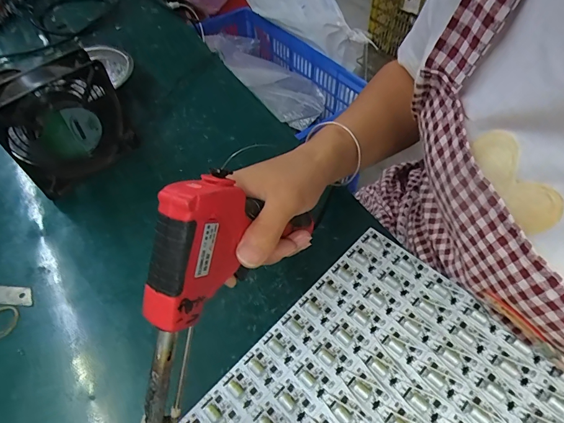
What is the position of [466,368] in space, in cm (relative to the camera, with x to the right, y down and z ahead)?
(14.4, 12.2, 29.2)

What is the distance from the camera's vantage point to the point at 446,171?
0.817 feet

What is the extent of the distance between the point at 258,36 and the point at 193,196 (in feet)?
4.07

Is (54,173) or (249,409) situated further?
(54,173)

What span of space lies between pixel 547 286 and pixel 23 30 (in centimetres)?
78.9

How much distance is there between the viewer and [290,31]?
1.17 m

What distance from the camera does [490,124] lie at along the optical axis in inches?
8.67

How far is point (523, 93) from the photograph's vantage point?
20.0 cm

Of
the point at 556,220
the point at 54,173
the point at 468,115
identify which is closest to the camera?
the point at 556,220

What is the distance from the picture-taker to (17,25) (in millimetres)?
604

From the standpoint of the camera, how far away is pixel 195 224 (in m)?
0.20

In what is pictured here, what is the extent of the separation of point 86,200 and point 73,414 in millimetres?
221

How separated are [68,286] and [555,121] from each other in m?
0.39

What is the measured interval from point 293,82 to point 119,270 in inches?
34.95

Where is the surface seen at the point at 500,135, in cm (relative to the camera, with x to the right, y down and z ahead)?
(12.6, -4.4, 21.6)

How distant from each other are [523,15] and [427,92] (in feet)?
0.24

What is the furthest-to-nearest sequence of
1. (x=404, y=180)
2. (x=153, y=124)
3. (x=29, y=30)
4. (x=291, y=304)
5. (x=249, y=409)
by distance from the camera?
(x=29, y=30) → (x=404, y=180) → (x=153, y=124) → (x=291, y=304) → (x=249, y=409)

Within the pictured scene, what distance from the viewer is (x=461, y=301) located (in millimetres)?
324

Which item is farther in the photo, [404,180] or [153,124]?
[404,180]

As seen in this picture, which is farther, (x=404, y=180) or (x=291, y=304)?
(x=404, y=180)

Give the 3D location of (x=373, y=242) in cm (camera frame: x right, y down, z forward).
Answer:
(8.9, 3.0, 36.2)

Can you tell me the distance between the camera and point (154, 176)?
1.430 feet

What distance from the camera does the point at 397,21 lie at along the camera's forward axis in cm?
166.1
